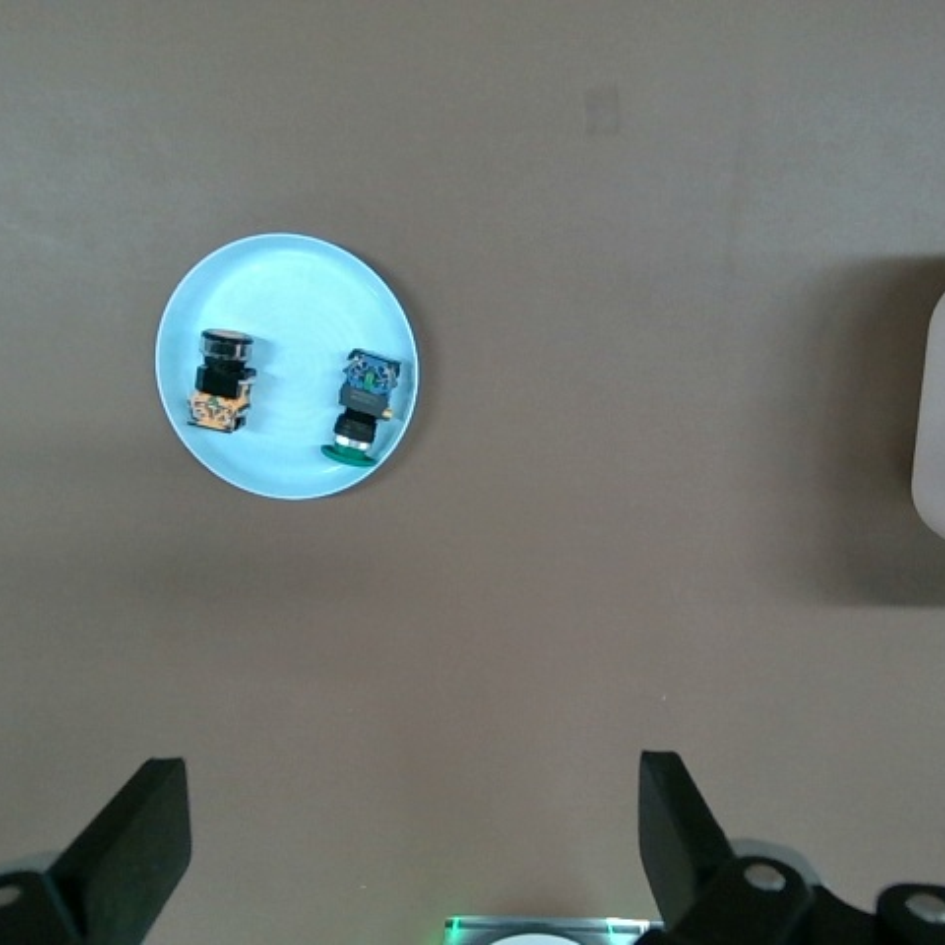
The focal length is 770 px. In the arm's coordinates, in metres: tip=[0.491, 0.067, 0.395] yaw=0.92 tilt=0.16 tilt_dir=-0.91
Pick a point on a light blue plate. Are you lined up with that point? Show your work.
Light blue plate: pixel (310, 304)
Where the gripper would land: (475, 431)
Error right in the image: about -0.115 m
Error up in the image: about 0.093 m
Image right, in the arm's axes = (cos(yaw), sin(yaw)) = (cos(0.92), sin(0.92)) = (0.606, 0.796)
Image up, in the arm's axes = (-sin(yaw), cos(yaw)) = (-0.796, 0.606)
Move = error right * image right + error up * image up = -0.115 * (0.606, 0.796) + 0.093 * (-0.796, 0.606) = (-0.144, -0.035) m
Goal = tip + move = (0.491, 0.067) + (-0.144, -0.035) = (0.347, 0.032) m
Length of the move = sqrt((-0.144)^2 + (-0.035)^2) = 0.148 m
Lined up (within 0.02 m)? 0.148 >= 0.02, so no
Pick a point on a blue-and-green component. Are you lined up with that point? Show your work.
Blue-and-green component: pixel (371, 375)
Where the gripper would land: (475, 431)
Error right in the image: about -0.070 m
Error up in the image: about 0.045 m
Image right, in the arm's axes = (cos(yaw), sin(yaw)) = (cos(0.92), sin(0.92)) = (0.606, 0.796)
Image up, in the arm's axes = (-sin(yaw), cos(yaw)) = (-0.796, 0.606)
Move = error right * image right + error up * image up = -0.070 * (0.606, 0.796) + 0.045 * (-0.796, 0.606) = (-0.078, -0.028) m
Goal = tip + move = (0.491, 0.067) + (-0.078, -0.028) = (0.413, 0.039) m
Length of the move = sqrt((-0.078)^2 + (-0.028)^2) = 0.083 m
Lined up (within 0.02 m)? 0.083 >= 0.02, so no
